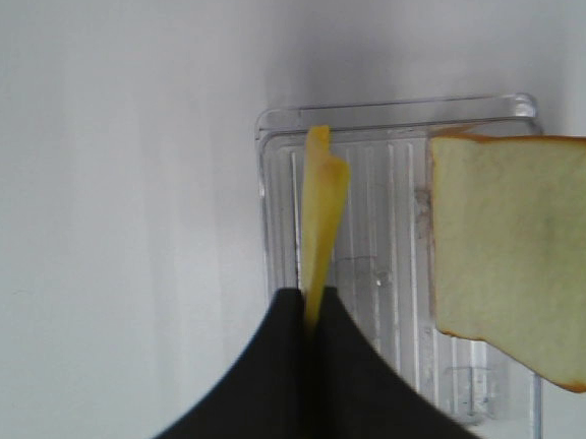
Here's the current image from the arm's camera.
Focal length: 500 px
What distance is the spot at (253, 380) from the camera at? approximately 8 cm
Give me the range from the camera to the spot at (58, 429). approximately 30 cm
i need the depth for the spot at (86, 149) approximately 27 cm
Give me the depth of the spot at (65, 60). approximately 27 cm
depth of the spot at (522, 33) approximately 27 cm
